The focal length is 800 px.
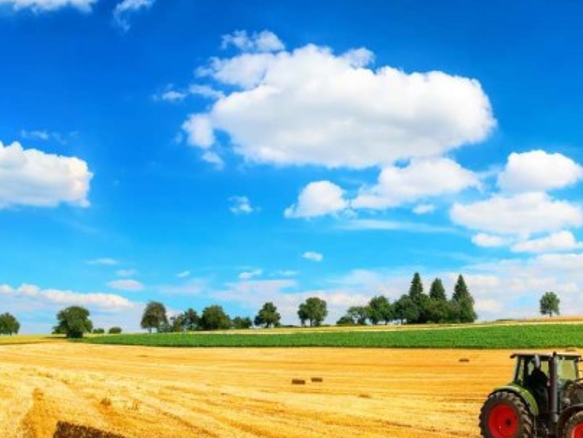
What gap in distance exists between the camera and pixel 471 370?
43.7 metres

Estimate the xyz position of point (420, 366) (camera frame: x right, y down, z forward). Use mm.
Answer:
(7932, 9057, 48326)

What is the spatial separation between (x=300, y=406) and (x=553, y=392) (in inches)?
439

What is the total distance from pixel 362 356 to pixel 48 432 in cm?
4416

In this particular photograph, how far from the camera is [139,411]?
21.5m

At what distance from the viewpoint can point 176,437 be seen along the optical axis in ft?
52.4

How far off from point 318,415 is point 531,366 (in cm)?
764

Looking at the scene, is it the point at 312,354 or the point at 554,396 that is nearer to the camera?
the point at 554,396

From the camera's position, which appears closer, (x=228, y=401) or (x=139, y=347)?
(x=228, y=401)

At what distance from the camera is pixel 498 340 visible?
66747 millimetres

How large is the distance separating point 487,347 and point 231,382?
29.5 m

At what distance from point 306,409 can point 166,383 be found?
11210 mm

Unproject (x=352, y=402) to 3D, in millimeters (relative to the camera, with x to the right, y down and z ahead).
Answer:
(2124, 6304, 27271)

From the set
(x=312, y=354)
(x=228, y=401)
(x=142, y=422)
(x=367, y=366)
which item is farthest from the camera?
(x=312, y=354)

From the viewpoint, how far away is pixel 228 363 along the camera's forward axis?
55.0m

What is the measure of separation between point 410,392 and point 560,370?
17662mm

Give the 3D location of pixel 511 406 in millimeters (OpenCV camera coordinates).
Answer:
(4413, 3778, 15614)

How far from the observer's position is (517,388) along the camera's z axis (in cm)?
1608

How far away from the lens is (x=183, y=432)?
17.0 m

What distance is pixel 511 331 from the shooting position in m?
76.0

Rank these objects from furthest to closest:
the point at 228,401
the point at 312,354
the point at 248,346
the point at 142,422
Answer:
the point at 248,346 > the point at 312,354 > the point at 228,401 > the point at 142,422

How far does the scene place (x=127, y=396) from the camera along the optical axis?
25.7 metres

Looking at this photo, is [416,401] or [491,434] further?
[416,401]
